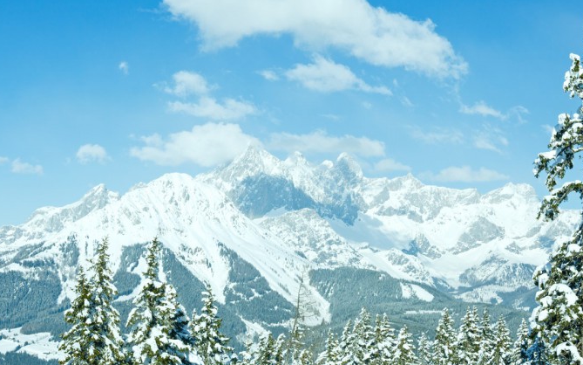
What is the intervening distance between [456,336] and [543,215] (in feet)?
104

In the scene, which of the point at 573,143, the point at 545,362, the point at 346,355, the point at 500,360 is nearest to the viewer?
the point at 573,143

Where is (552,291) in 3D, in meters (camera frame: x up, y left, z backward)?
(-3.49, -8.32, -18.28)

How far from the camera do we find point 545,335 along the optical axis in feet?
60.6

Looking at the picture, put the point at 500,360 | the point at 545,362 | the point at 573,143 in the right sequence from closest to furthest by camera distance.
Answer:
the point at 573,143, the point at 545,362, the point at 500,360

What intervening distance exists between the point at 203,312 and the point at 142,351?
9077 mm

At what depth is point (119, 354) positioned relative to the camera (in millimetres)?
35266

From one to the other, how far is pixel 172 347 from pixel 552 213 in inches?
928

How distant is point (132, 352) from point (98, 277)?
5264 millimetres

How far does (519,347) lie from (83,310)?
31.1 metres

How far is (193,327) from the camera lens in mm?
41644

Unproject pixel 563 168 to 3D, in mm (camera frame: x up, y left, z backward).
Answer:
(444, -8798, -18627)

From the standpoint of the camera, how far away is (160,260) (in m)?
36.6

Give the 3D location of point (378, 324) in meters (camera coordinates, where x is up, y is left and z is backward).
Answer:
(-11.88, -7.27, -47.96)

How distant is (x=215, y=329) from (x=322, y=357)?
20.5 meters

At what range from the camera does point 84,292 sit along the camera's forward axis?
1355 inches

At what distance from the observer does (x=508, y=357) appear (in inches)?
1774

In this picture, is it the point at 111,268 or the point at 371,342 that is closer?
the point at 111,268

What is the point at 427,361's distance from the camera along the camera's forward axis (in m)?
65.4

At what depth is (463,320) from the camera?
159 feet

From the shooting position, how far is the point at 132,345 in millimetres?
35922

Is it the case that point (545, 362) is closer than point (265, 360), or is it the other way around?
point (545, 362)

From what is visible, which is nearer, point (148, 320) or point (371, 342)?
point (148, 320)
